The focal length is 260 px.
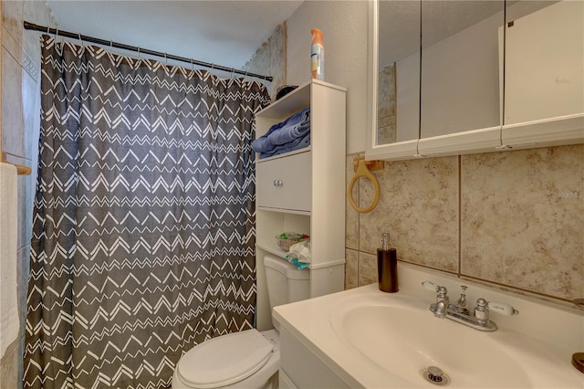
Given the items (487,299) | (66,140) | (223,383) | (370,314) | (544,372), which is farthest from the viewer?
(66,140)

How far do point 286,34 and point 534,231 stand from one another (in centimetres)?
166

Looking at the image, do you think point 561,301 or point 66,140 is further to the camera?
point 66,140

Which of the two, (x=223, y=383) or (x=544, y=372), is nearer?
(x=544, y=372)

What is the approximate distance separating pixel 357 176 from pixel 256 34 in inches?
54.9

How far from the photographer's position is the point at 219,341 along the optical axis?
1.34 meters

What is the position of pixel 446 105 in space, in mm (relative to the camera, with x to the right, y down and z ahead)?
(474, -273, 805)

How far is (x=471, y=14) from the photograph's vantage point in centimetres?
77

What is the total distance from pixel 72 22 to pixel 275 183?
1747 millimetres

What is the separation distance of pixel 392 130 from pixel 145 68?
1.48m

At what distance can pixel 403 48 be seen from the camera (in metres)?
0.94

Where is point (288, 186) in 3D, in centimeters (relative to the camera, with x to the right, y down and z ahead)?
(-2, -4, 130)

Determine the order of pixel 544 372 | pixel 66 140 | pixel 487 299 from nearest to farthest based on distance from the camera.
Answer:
pixel 544 372 < pixel 487 299 < pixel 66 140

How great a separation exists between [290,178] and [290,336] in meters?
0.72

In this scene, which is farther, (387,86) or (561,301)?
(387,86)

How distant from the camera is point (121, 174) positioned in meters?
1.51

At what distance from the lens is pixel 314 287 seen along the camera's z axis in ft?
3.73

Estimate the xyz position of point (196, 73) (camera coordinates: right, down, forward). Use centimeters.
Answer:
(-61, -77, 168)

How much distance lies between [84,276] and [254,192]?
1046 mm

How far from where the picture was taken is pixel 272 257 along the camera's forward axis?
61.4 inches

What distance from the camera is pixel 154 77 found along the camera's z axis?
5.20ft

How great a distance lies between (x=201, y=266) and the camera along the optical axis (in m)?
1.69

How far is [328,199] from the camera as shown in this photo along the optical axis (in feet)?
3.81
